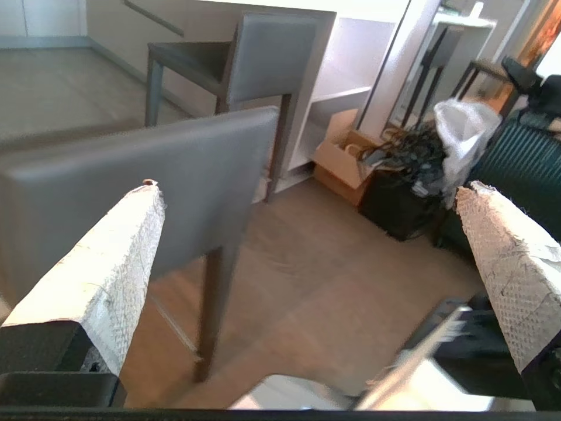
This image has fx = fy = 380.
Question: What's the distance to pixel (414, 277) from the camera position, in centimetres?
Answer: Roughly 166 cm.

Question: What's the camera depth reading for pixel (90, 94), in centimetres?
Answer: I'd estimate 219 cm.

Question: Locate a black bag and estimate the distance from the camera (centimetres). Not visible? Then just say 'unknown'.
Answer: (401, 198), 168 cm

